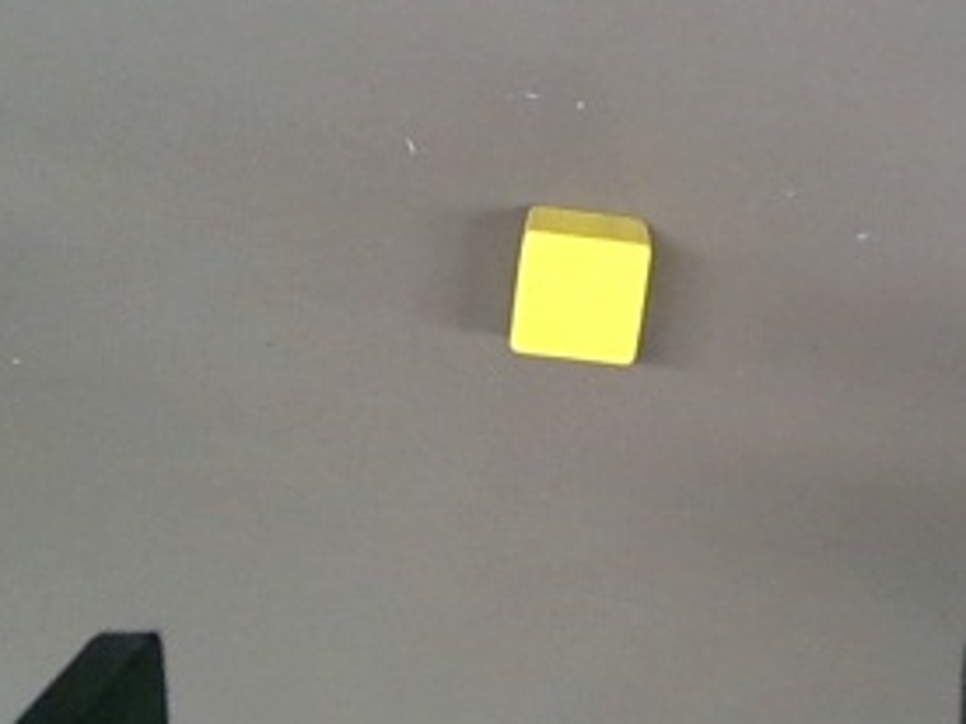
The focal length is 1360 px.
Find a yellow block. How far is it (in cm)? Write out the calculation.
Position in the image: (582, 264)
Opposite edges: (520, 278), (645, 294)
Apparent size = √((645 - 520)² + (294 - 278)²) = 126 px
Physical size ≈ 4.9 cm
Distance from the camera = focal length × physical size / apparent size = 1360 × 4.9 / 126 = 52.9 cm
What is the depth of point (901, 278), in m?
0.582
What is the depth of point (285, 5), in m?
0.553
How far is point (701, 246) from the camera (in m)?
0.577
